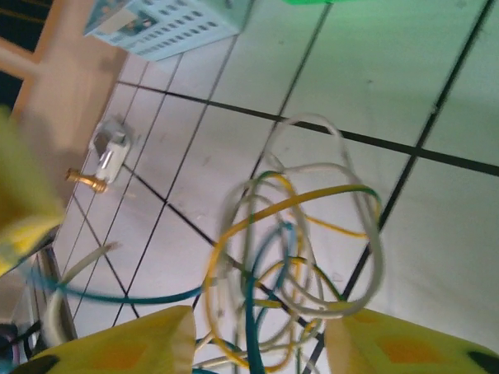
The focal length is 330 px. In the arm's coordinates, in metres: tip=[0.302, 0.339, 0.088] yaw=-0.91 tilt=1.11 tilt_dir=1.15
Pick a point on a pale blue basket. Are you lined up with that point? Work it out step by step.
Pale blue basket: pixel (155, 29)
Spot straight below the gripper: (377, 331)
Offset right in the image ≈ -0.142 m
Offset up in the image ≈ 0.277 m
Image right, in the arm's axes = (cos(yaw), sin(yaw)) = (cos(-0.91), sin(-0.91)) = (0.614, -0.790)
Image up, in the arm's axes = (-sin(yaw), cos(yaw)) = (0.790, 0.614)
Move = offset right × image right + offset up × image up = -0.142 × (0.614, -0.790) + 0.277 × (0.790, 0.614) = (0.132, 0.282) m
Goal = tip + move = (0.302, 0.339) + (0.132, 0.282) = (0.434, 0.621) m
Length of the move = √(0.132² + 0.282²) = 0.311 m
Lined up (within 0.02 m)? 0.311 ≥ 0.02, so no
